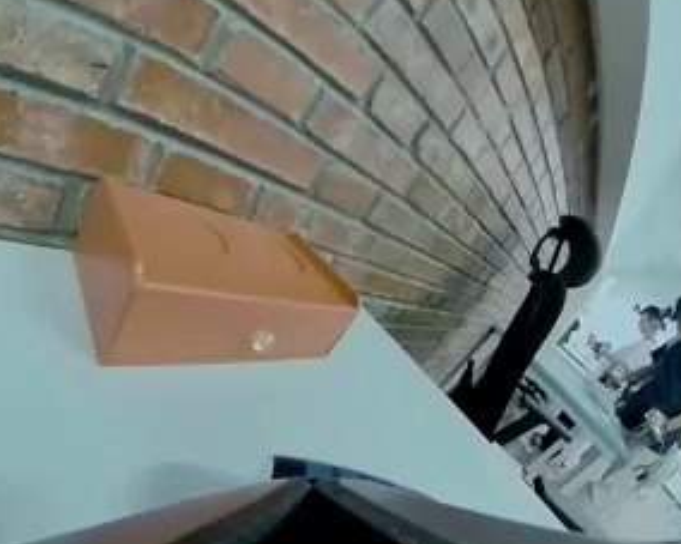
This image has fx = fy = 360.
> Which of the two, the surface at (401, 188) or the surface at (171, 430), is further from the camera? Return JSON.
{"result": "surface at (401, 188)"}
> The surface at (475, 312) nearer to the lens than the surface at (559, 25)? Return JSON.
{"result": false}
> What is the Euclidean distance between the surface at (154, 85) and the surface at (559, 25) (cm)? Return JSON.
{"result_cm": 66.8}
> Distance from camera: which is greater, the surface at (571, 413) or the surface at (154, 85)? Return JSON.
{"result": "surface at (571, 413)"}
